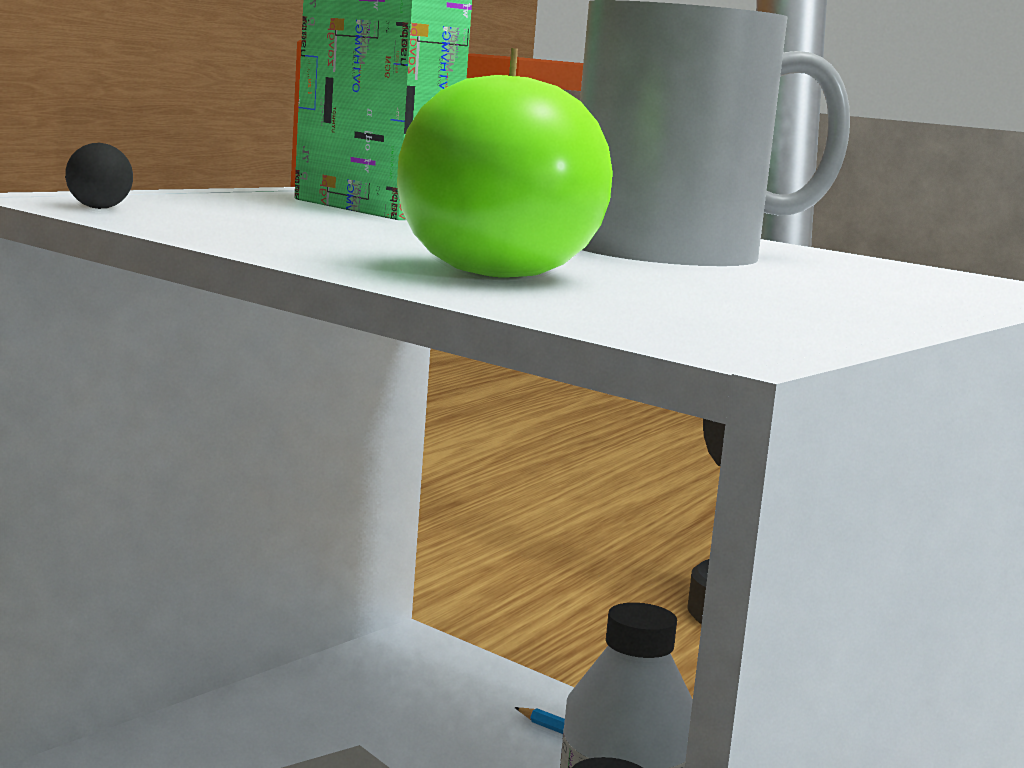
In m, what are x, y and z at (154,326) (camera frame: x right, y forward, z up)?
(-0.188, 0.733, 0.030)

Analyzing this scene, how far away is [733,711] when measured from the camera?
0.406 m

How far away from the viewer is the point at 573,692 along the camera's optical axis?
2.022ft

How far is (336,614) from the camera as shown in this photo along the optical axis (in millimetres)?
888

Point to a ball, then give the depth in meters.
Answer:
[99, 175], 0.624 meters

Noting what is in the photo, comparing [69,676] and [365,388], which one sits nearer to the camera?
[69,676]

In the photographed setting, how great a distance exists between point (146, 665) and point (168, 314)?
0.198m

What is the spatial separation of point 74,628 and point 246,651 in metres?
0.127

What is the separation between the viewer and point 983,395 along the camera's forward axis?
0.511 m

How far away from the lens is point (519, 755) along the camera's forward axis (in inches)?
30.39

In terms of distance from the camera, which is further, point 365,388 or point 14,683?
point 365,388

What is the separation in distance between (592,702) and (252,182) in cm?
352.7

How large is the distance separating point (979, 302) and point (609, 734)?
23.7cm

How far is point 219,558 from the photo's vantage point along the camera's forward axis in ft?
2.630

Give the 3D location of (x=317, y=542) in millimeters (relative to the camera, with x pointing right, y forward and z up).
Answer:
(-120, 861, -98)

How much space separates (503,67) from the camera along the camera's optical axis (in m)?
2.196

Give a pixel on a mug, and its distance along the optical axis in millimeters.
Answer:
(696, 128), 601 millimeters

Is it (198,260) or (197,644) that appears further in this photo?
(197,644)

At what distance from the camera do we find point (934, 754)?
0.551m
